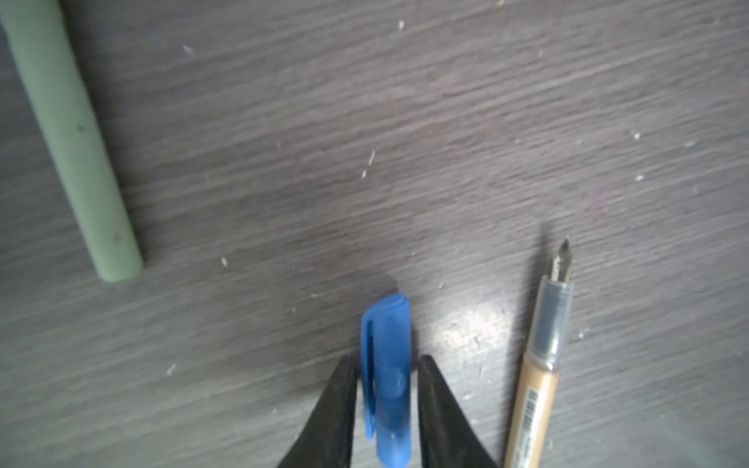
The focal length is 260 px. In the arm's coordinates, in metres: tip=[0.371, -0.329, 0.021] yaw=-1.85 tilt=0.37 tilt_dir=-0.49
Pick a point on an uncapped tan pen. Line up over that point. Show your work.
Uncapped tan pen: pixel (543, 365)
Going straight down, the gripper lands at: (381, 374)
Gap right in the picture ≈ 0.059 m
Gap up in the picture ≈ 0.001 m
Picture right, in the arm's axes = (cos(yaw), sin(yaw)) = (cos(-1.85), sin(-1.85)) = (-0.276, -0.961)
Picture up, in the arm's axes = (-sin(yaw), cos(yaw)) = (0.961, -0.276)
Move = gap right · picture right + gap up · picture up = 0.059 · (-0.276, -0.961) + 0.001 · (0.961, -0.276) = (-0.015, -0.057) m
Target = tip + move = (0.371, -0.329) + (-0.015, -0.057) = (0.356, -0.386) m
Distance to move = √((-0.015)² + (-0.057)²) = 0.059 m
Already lined up (within 0.02 m)? 0.059 ≥ 0.02, so no
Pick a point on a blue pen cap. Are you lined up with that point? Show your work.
Blue pen cap: pixel (389, 344)
Going straight down, the gripper lands at: (381, 374)
Gap right in the picture ≈ 0.002 m
Gap up in the picture ≈ 0.013 m
Picture right, in the arm's axes = (cos(yaw), sin(yaw)) = (cos(-1.85), sin(-1.85)) = (-0.276, -0.961)
Picture up, in the arm's axes = (-sin(yaw), cos(yaw)) = (0.961, -0.276)
Move = gap right · picture right + gap up · picture up = 0.002 · (-0.276, -0.961) + 0.013 · (0.961, -0.276) = (0.012, -0.006) m
Target = tip + move = (0.371, -0.329) + (0.012, -0.006) = (0.383, -0.335) m
Distance to move = √(0.012² + (-0.006)²) = 0.013 m
Lined up (within 0.02 m)? 0.013 < 0.02, so yes
